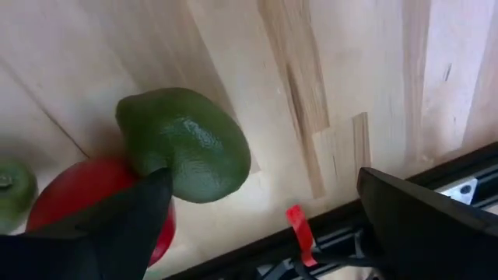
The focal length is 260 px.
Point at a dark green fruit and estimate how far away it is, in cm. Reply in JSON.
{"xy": [184, 136], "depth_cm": 11.9}
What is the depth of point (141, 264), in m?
0.081
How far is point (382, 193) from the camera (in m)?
0.090
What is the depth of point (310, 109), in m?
0.173
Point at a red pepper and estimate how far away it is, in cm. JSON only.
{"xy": [96, 178], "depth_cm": 12.6}
